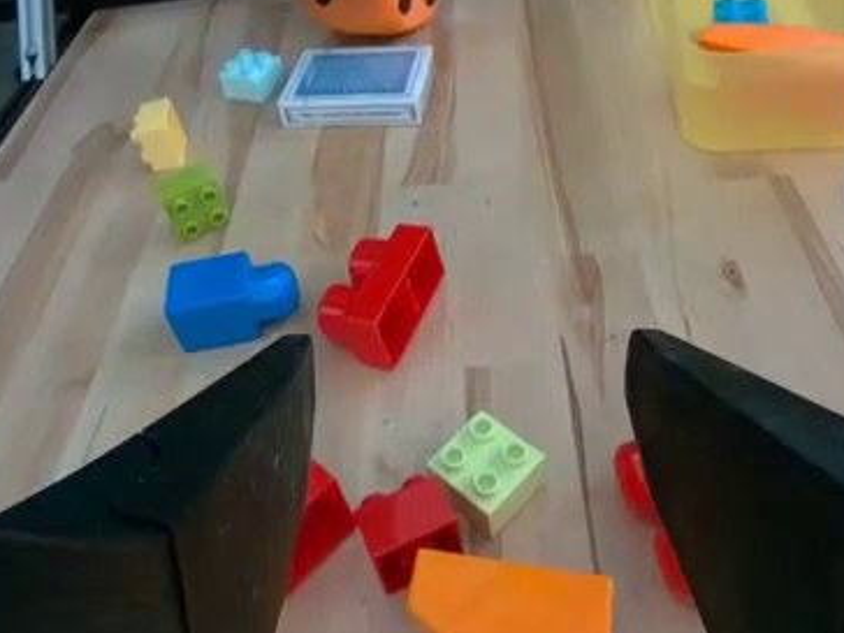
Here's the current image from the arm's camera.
The along-axis distance from the fingertips to the light green block works out to 13.9 cm.
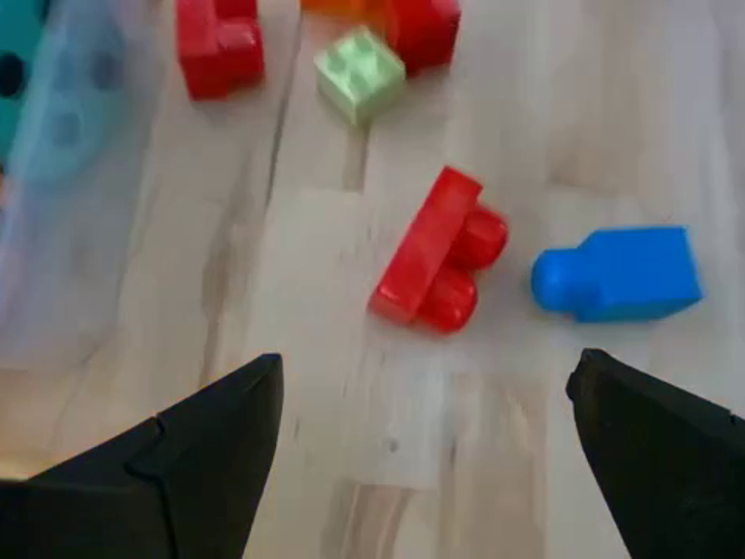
The along-axis distance from the fingertips to the blue block at (621, 277) works out to 8.8 cm.
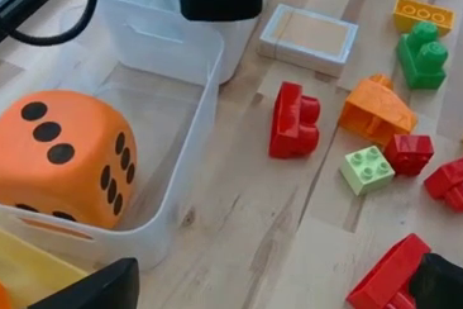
The along-axis distance from the fingertips to the orange die at (57, 157) works out to 15.3 cm.
